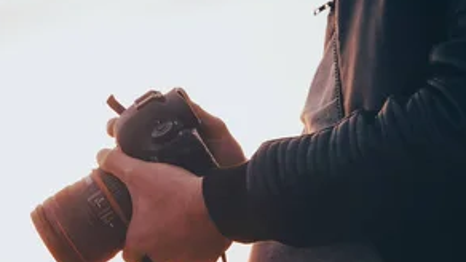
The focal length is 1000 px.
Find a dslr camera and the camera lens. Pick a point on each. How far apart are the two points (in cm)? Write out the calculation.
Dslr camera: pixel (106, 197), depth ≈ 83.7 cm
Camera lens: pixel (85, 222), depth ≈ 84.2 cm
Gap in the image plane ≈ 2.8 cm
Depth gap = 84.2 - 83.7 = 0.5 cm
Total distance = √(gap in the image plane² + depth gap²) = √(2.8² + 0.5²) = 2.8 cm
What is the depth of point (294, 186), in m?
0.693
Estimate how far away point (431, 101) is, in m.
0.658
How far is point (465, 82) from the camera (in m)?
0.650
